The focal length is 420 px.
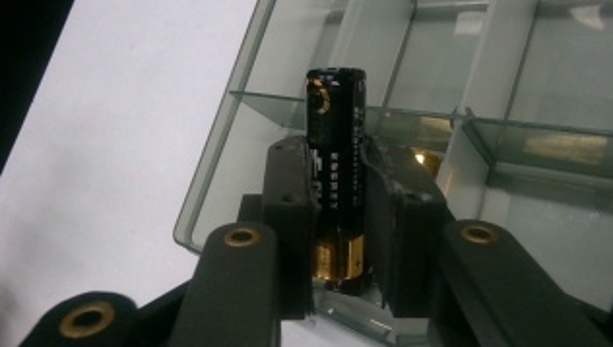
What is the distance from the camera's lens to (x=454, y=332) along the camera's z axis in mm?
71

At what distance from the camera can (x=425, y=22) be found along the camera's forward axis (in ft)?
0.587

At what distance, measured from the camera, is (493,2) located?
4.71 inches

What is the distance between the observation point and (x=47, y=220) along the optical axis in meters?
0.314

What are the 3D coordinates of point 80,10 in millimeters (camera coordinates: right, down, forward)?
(-212, -153, 396)

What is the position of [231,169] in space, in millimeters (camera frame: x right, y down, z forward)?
(-31, -2, 177)

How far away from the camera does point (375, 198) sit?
90 millimetres

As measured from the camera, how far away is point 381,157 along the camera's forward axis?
91mm

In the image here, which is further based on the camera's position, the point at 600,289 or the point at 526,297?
the point at 600,289

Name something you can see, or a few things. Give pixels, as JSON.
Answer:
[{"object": "clear compartment box", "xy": [515, 74]}]

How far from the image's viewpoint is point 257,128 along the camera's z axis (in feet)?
0.614

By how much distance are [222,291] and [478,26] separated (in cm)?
15.2

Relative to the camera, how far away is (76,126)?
0.330 m

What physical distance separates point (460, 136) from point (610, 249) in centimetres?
5.6

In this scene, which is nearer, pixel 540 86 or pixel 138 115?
pixel 540 86

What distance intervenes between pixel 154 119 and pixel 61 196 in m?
0.108

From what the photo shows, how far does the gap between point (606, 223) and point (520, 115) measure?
1.74 inches

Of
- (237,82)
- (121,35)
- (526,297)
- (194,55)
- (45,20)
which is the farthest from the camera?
(45,20)
